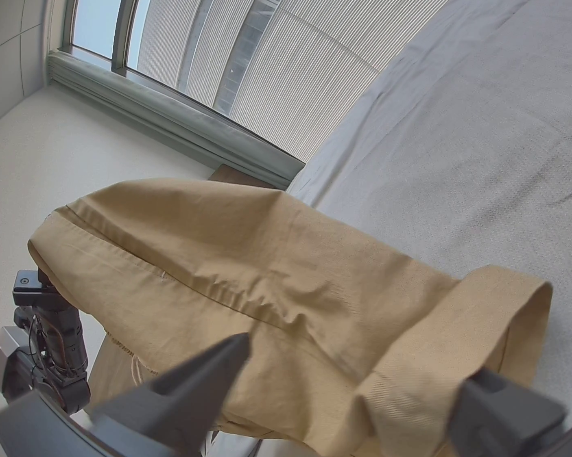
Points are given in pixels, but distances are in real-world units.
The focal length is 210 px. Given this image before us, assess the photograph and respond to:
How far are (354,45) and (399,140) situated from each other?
91.0 cm

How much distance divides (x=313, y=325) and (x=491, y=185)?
0.174m

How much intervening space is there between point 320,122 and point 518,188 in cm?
121.6

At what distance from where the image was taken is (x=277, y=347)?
0.130 metres

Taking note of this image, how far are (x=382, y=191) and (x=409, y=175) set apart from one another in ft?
0.170

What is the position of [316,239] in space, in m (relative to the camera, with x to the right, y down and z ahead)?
(0.021, 0.007, 0.141)

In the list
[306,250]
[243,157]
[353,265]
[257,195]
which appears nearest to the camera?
[353,265]

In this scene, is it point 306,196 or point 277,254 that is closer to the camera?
point 277,254

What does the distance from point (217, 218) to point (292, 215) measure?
0.060m

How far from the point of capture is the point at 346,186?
42.5cm

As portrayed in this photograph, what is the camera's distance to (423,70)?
0.323m

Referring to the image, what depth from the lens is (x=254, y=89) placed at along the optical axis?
1.118m

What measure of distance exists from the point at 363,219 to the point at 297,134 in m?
1.117

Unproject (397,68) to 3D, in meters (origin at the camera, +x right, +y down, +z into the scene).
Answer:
(0.337, -0.527, 0.510)

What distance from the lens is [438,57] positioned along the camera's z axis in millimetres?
285

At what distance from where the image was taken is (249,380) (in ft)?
0.382

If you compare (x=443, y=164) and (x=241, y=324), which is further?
(x=443, y=164)

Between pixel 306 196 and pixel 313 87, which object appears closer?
pixel 306 196

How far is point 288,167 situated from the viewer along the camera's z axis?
1295mm

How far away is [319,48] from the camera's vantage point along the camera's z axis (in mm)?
857

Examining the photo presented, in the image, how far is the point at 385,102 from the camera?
0.454m

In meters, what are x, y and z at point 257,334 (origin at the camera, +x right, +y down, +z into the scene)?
(-0.021, 0.070, 0.131)

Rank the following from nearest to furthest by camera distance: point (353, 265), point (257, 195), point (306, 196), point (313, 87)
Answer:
point (353, 265) → point (257, 195) → point (306, 196) → point (313, 87)
